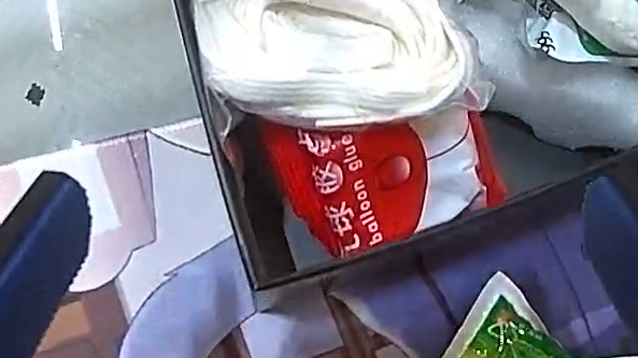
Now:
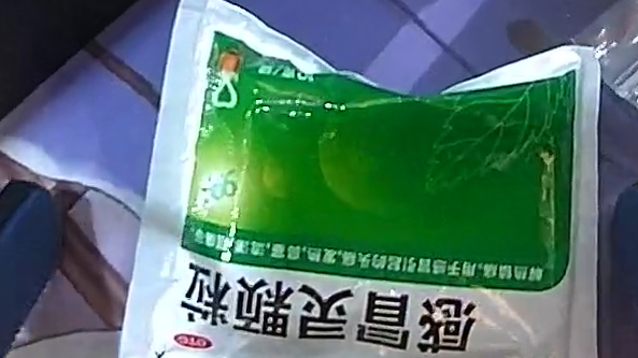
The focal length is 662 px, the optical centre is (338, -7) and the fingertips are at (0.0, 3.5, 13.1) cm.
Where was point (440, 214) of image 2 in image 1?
out of view
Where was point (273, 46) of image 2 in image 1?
[524, 312]
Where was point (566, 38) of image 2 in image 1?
out of view
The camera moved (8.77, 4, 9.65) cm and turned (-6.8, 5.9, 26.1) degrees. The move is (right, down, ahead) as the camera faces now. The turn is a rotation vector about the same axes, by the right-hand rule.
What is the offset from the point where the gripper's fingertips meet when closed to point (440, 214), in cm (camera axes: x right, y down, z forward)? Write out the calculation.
In image 1: out of view, so can't triangulate
Depth ≈ 10.2 cm
Right of the camera ≈ 1.7 cm
Down from the camera ≈ 3.6 cm
From the fingertips = (right, down, depth) − fingertips = (1.7, 3.6, 10.2) − (0.0, 3.5, 13.1) = (1.7, 0.1, -2.9) cm
Is that point where the fingertips would close? maybe
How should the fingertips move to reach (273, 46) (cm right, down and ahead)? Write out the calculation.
In image 1: (524, 312)
Lens distortion: too large to triangulate
Depth ≈ 11.2 cm
Right of the camera = (x − centre x) × depth / focal length = (273 − 338) × 11.2 / 662 = -1.1 cm
Down from the camera = (y − centre y) × depth / focal length = (46 − (-7)) × 11.2 / 662 = 0.9 cm
From the fingertips = (right, down, depth) − fingertips = (-1.1, 0.9, 11.2) − (0.0, 3.5, 13.1) = (-1.1, -2.6, -1.9) cm
Is that point where the fingertips would close? no
